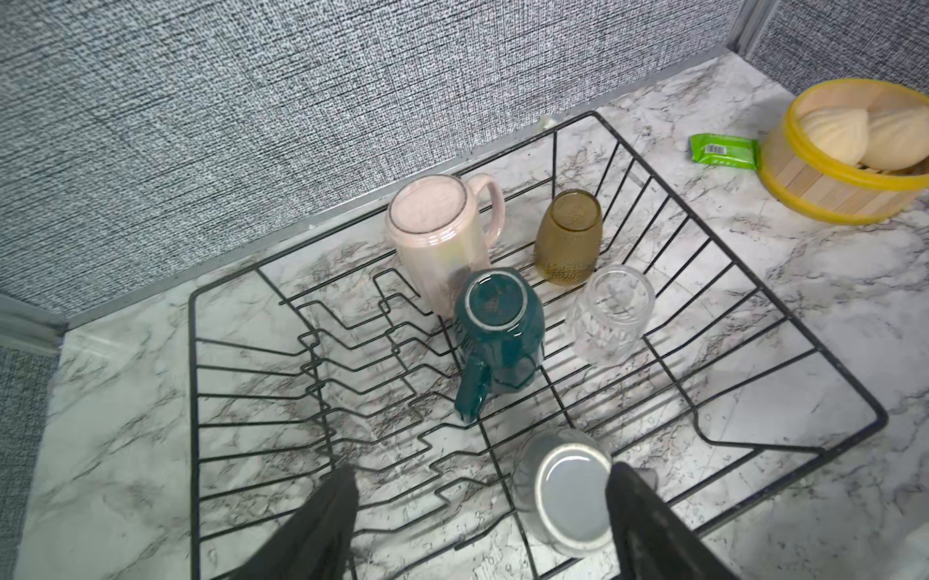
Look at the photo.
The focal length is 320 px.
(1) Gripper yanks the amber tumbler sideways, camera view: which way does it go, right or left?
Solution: left
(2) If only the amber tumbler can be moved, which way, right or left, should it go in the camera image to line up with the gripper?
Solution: left
